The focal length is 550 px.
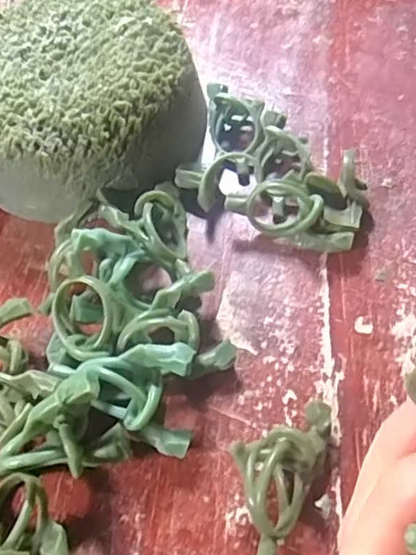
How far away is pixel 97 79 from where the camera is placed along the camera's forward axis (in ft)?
0.691

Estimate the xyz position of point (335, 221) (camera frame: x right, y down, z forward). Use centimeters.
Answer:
(5.1, -2.3, 21.8)

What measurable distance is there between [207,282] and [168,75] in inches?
3.39

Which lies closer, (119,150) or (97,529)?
(97,529)

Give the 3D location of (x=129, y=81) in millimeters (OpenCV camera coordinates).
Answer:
(-31, -77, 209)

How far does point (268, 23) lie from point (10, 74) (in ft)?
0.475

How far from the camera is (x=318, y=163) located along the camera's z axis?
24.3cm

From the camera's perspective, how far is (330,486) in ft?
0.607

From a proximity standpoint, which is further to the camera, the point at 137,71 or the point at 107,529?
the point at 137,71

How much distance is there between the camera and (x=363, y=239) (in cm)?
22.4

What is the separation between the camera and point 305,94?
263mm

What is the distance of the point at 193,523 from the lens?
7.22 inches

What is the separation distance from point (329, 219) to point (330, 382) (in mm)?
63

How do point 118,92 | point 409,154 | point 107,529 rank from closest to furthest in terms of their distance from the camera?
point 107,529, point 118,92, point 409,154

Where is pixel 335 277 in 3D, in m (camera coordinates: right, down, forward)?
(0.050, 0.000, 0.217)

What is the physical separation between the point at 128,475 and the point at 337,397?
0.075 meters

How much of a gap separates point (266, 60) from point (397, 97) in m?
0.070

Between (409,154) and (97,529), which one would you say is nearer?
(97,529)

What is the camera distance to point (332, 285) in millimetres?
216

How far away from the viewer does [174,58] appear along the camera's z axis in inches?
8.65

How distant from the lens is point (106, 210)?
0.215 meters

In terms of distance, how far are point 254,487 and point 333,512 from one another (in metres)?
0.029

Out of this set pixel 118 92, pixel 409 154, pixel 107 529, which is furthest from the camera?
pixel 409 154
